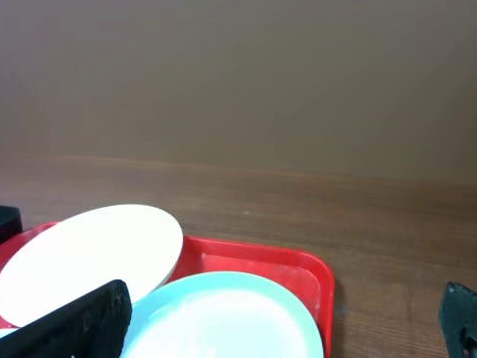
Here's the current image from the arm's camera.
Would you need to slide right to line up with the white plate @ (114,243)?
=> nope
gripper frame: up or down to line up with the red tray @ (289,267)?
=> Go down.
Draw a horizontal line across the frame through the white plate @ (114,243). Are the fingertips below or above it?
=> In the frame, the fingertips are below the white plate @ (114,243).
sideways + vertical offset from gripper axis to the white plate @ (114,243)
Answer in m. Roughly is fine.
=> Move 0.22 meters left and 0.17 meters down.
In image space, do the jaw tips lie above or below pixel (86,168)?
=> In the camera image, the jaw tips are below pixel (86,168).
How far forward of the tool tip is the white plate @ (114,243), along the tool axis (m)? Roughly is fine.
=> Close to 0.26 meters.
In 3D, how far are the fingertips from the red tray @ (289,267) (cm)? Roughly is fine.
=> Estimated at 29 centimeters.
